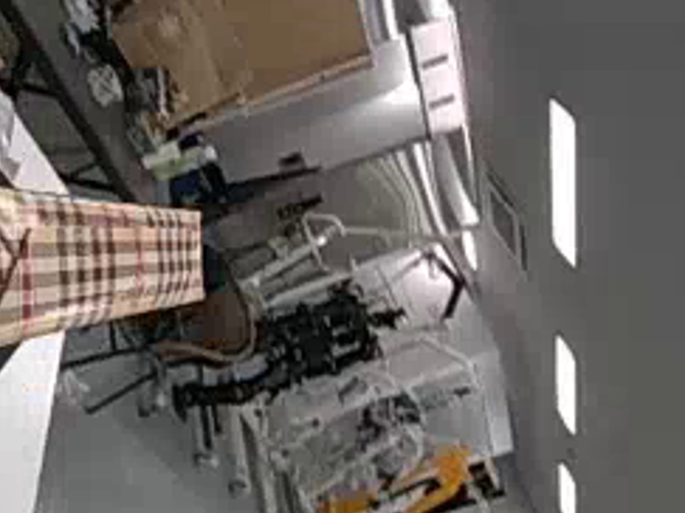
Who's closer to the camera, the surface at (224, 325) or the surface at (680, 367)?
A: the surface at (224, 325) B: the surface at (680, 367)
A

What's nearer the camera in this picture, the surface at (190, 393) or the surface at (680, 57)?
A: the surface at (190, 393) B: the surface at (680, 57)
B

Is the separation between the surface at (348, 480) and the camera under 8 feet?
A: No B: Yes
A

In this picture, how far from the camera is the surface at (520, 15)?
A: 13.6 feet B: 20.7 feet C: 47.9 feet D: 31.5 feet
A

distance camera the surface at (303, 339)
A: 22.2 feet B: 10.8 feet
B

